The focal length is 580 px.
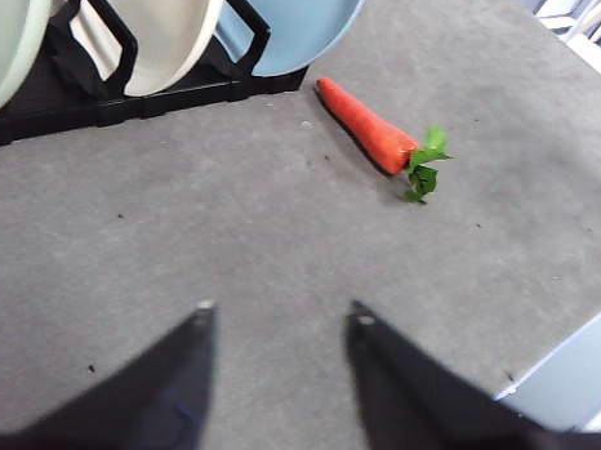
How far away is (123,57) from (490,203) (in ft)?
1.289

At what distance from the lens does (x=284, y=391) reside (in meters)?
0.395

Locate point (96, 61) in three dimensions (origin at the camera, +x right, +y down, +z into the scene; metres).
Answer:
(-0.181, -0.145, 0.509)

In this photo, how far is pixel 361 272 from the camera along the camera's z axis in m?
0.489

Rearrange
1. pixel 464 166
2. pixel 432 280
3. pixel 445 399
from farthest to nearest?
pixel 464 166
pixel 432 280
pixel 445 399

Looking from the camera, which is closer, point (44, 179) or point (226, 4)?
point (44, 179)

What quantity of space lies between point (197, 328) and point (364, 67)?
2.051 ft

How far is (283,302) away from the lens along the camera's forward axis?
43.8 centimetres

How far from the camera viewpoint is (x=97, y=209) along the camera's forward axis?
0.429 metres

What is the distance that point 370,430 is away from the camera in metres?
0.114

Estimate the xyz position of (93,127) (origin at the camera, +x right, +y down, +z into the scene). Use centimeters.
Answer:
(-17.2, -8.1, 47.9)

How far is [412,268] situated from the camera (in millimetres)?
515

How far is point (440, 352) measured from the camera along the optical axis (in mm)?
469

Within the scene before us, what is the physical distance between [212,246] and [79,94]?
176 millimetres

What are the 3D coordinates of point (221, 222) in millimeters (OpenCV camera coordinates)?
(-63, -2, 463)

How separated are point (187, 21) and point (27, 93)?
143 mm

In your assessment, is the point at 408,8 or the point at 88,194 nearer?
the point at 88,194

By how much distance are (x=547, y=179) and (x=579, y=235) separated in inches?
3.12

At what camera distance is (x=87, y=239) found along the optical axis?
1.348ft

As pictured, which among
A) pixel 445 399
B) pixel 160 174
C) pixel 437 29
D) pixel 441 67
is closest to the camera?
pixel 445 399

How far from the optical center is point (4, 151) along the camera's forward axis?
43.3 centimetres

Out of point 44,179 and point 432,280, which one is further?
point 432,280

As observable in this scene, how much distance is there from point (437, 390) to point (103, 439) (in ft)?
0.161
